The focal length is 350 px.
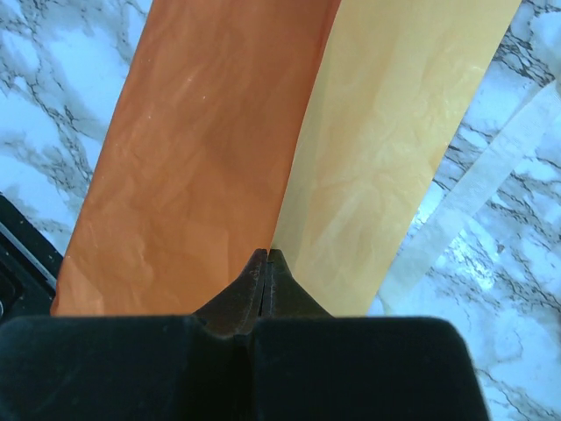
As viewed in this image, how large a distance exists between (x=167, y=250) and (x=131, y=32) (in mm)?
181

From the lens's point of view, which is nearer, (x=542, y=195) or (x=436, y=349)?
(x=436, y=349)

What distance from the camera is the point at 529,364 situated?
0.267 metres

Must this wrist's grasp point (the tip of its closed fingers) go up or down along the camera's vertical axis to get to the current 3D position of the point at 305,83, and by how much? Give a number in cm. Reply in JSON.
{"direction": "up", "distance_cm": 11.2}

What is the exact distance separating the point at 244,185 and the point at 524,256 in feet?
0.719

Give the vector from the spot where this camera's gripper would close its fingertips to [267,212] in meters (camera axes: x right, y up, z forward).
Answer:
(-0.005, 0.019, 0.110)

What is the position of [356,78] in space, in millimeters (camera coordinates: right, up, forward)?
(53, 96, 246)

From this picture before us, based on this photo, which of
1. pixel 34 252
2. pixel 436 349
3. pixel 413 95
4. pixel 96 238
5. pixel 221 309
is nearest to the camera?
pixel 436 349

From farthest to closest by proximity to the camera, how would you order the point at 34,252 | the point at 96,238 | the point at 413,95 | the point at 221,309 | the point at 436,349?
the point at 34,252 → the point at 96,238 → the point at 413,95 → the point at 221,309 → the point at 436,349

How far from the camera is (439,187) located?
26.2 centimetres

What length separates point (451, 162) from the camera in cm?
25.9

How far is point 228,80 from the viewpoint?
9.86 inches

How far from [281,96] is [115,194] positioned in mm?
155

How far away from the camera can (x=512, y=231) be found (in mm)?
259

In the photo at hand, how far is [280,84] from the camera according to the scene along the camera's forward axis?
0.246 meters

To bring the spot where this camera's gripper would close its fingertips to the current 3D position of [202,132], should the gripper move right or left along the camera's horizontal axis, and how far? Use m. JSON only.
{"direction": "left", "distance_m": 0.055}

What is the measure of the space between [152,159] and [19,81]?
0.151 meters

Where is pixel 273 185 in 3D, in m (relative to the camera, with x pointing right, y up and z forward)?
(-0.007, 0.020, 0.257)

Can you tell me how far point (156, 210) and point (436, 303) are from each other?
0.766ft

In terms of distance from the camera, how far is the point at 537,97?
246 millimetres

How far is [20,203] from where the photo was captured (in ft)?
1.021

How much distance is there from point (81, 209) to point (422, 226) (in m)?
0.290

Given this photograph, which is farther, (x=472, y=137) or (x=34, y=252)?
(x=34, y=252)

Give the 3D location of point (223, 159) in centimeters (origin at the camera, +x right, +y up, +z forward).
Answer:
(-4.5, 4.0, 25.8)

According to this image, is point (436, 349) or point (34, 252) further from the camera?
point (34, 252)

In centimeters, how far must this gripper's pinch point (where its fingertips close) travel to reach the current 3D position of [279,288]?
5.1

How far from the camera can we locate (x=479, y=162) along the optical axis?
25.6 cm
